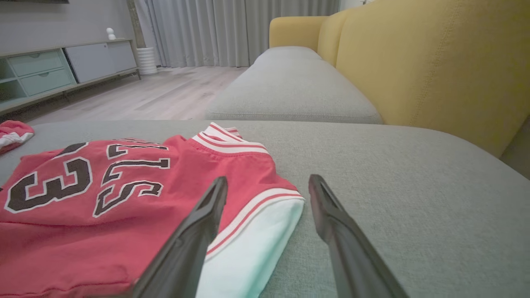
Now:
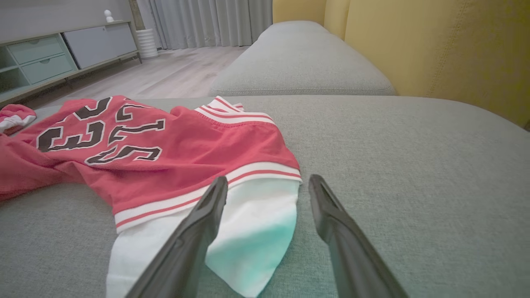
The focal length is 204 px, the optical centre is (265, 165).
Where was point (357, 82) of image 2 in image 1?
[345, 109]
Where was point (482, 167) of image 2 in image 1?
[454, 197]
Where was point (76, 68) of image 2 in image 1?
[75, 82]
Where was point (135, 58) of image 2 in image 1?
[134, 74]
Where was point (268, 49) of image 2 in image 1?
[263, 74]
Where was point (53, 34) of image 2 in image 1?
[54, 48]
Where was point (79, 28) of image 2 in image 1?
[81, 44]
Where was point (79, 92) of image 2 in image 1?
[76, 106]
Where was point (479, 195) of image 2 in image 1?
[449, 225]
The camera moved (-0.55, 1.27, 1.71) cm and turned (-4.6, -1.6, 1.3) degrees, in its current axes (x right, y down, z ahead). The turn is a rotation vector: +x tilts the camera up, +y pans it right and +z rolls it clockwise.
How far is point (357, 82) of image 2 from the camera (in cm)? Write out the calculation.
In image 1: (345, 109)
Lens distortion: small
With the camera's turn undone = (345, 109) rotated by (4.6, 1.6, -1.3) degrees = (352, 88)
Disparity in y = 88 - 82 = 6 px, too small to triangulate
Depth by eye ≈ 55.5 cm
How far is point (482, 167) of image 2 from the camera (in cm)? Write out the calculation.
In image 1: (454, 197)
Lens distortion: too large to triangulate
Depth by eye ≈ 21.1 cm
